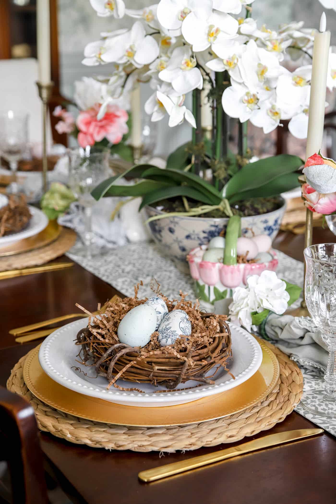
Which is at less depth: the white taper candle at (318, 89) or the woven seagrass placemat at (174, 432)? Answer: the woven seagrass placemat
Which has the lower depth value, the white plate with beaded rim at (97, 386) or the blue and white porcelain bowl? Answer: the white plate with beaded rim
Would point (313, 142) be more than 190 centimeters from the camera in this shot? Answer: no
